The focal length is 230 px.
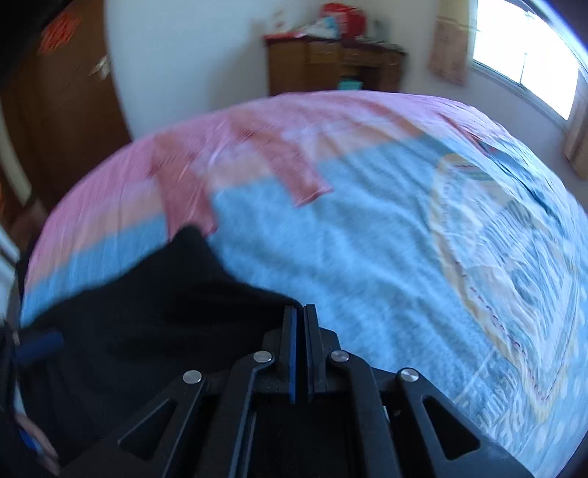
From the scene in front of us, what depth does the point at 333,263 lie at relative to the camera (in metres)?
0.131

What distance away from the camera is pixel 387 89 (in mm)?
1565

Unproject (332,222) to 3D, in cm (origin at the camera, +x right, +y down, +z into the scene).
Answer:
(2.4, -2.0, 14.9)

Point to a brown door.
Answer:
(62, 110)

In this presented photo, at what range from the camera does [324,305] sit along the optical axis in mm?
118

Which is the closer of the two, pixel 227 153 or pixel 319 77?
pixel 227 153

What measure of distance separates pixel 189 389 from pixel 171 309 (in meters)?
0.067

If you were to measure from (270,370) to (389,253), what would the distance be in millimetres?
105

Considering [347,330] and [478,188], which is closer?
[347,330]

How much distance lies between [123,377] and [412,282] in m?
0.183

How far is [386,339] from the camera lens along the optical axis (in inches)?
4.23

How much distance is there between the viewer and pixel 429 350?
0.103 metres

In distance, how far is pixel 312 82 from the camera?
1.256 m

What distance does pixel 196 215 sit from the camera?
145mm

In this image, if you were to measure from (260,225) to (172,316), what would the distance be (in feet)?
0.257

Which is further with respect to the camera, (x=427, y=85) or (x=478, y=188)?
(x=427, y=85)

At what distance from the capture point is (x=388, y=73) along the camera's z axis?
142.6 centimetres

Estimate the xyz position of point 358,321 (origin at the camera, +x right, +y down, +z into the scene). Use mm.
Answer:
(33, 36, 113)
